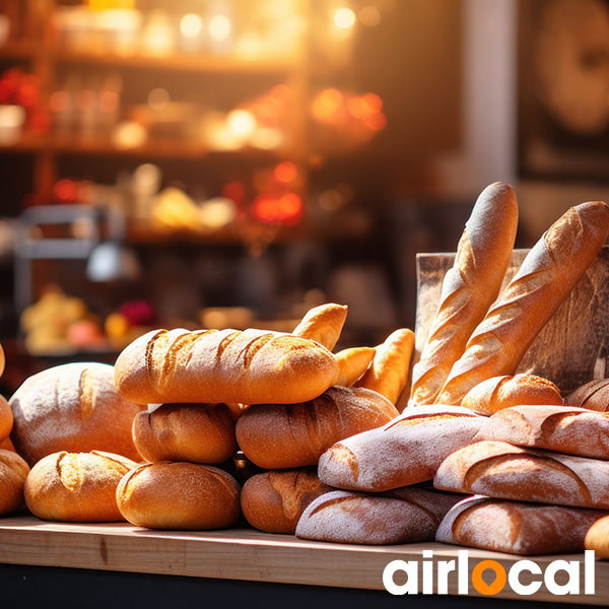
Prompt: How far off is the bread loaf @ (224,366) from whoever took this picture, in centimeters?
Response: Roughly 163.5 cm.

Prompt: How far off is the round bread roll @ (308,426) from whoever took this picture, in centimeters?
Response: Roughly 163.5 cm.

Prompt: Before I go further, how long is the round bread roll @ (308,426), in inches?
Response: Roughly 8.2 in.

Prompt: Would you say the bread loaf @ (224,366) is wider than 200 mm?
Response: No.

